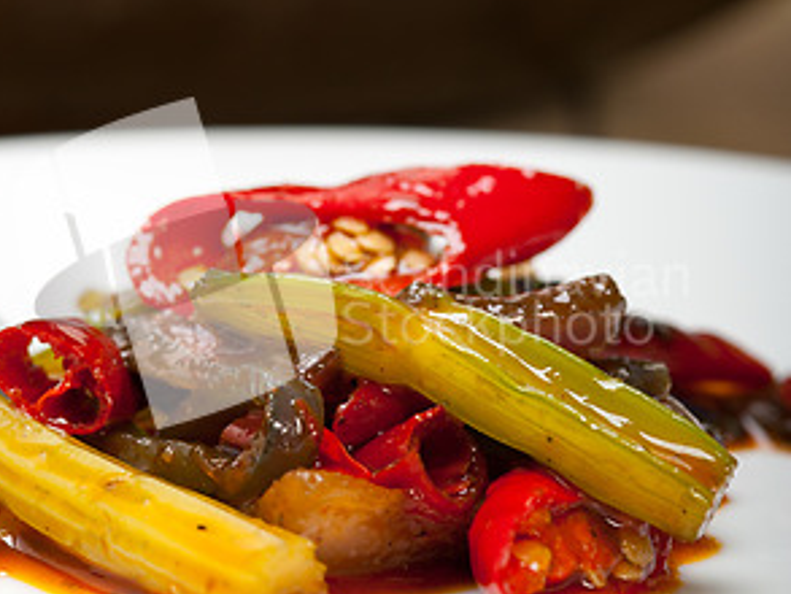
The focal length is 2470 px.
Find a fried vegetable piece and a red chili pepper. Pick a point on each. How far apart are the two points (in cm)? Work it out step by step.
Fried vegetable piece: at (511, 392), depth ≈ 24.7 cm
Red chili pepper: at (392, 198), depth ≈ 28.6 cm
Gap in the image plane ≈ 2.3 cm
Depth gap = 28.6 - 24.7 = 3.9 cm
Total distance = sqrt(gap in the image plane^2 + depth gap^2) = sqrt(2.3^2 + 3.9^2) = 4.5 cm
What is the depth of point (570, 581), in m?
0.244
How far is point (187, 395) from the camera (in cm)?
26.0
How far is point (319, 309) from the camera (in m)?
0.256
